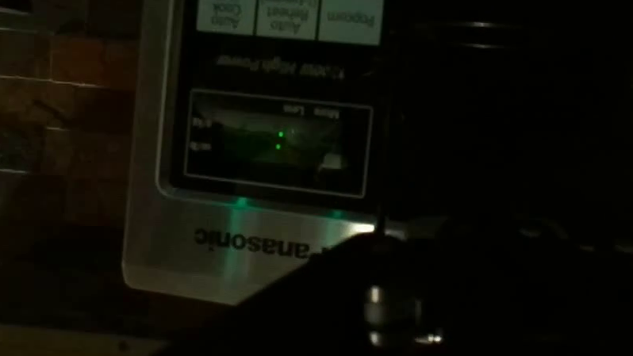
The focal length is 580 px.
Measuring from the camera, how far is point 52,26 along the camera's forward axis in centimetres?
62.6

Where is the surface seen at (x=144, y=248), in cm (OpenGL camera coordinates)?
(-6.2, -2.5, -21.8)

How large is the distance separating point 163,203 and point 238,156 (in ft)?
0.11

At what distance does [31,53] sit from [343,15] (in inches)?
21.60

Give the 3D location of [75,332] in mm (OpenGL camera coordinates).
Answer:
(-256, -165, -652)

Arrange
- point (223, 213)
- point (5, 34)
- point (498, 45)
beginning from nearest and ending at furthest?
1. point (498, 45)
2. point (223, 213)
3. point (5, 34)

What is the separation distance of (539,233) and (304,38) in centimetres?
10.0

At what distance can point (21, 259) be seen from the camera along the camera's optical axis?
0.65 metres

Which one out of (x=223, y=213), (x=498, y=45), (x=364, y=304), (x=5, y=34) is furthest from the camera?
(x=5, y=34)

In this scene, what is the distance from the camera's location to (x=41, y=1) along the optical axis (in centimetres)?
62.5

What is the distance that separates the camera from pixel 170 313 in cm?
64.6

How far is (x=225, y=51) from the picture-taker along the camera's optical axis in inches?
7.55

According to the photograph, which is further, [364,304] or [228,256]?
[228,256]

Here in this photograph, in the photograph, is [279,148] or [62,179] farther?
[62,179]

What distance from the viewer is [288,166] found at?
0.20m

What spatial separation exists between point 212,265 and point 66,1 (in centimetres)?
51.6

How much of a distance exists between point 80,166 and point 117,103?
7.9cm

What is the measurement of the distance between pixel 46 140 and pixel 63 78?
6.9cm

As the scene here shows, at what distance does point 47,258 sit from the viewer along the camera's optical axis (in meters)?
0.65

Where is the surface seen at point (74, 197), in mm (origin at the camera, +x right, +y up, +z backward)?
(-257, -20, -644)

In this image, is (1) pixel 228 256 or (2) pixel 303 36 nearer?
(2) pixel 303 36

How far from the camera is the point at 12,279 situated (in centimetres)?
65.5

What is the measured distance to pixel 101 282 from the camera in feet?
2.13
